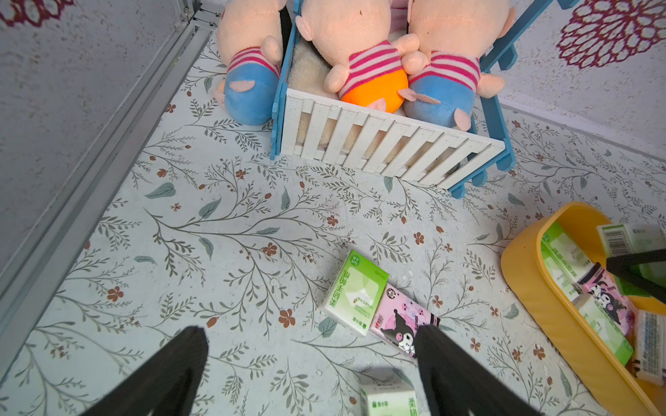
The pink packet at x=401, y=315 stays where it is. Does the yellow storage box at x=588, y=364 need to be moved left or right to reach it?
[a] right
[b] left

b

Which way, left or right, should the yellow storage box at x=588, y=364 be dragged across the image to reach the green packet at x=350, y=304?
[a] right
[b] left

b

up or down in the image to move the gripper away from the yellow storage box at x=588, y=364?
[a] up
[b] down

a

